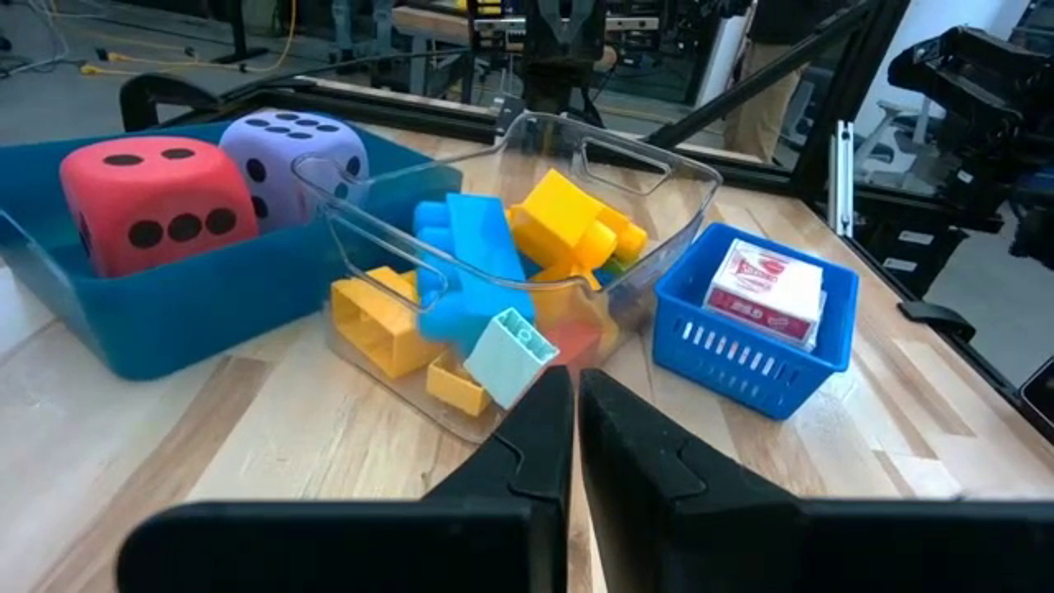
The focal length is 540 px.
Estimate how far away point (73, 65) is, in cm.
325.5
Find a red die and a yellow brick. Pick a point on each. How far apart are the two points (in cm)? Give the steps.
Red die: at (158, 200), depth ≈ 28.3 cm
Yellow brick: at (452, 386), depth ≈ 27.9 cm
Offset across the image ≈ 18.6 cm
Depth offset = 28.3 − 27.9 = 0.4 cm
Distance = √(offset across the image² + depth offset²) = √(18.6² + 0.4²) = 18.6 cm
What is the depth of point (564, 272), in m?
0.33
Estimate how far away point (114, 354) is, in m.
0.26
